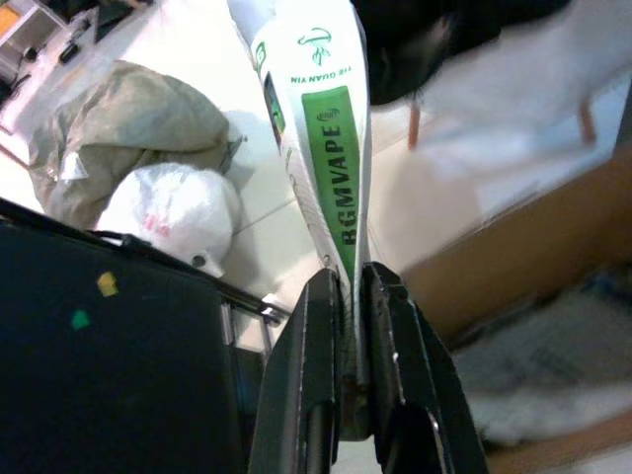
Operator: how much farther is the packet located at x=326, y=148 compared to the spot at pixel x=355, y=363
I need it in meters.
Robot: ~0.039 metres
Operator: I want to know how far the spot at pixel x=532, y=68 is from the camera. I need it in meters.
Robot: ~0.543 metres
Operator: What depth would a depth sensor at the camera report for the spot at pixel x=520, y=109? I need it in meters.
Robot: ~0.619 metres
Operator: Estimate the camera's range to the spot at pixel x=43, y=131. I need it in meters.
Robot: ~1.204 metres
Operator: For the log: distance between the spot at pixel x=355, y=363 and the spot at pixel x=330, y=322? I need it in meters.
Robot: ~0.014 metres
Operator: Depth of the spot at pixel x=538, y=169 minus depth of the spot at pixel x=330, y=322? I need it in meters.
Robot: ~0.749 metres
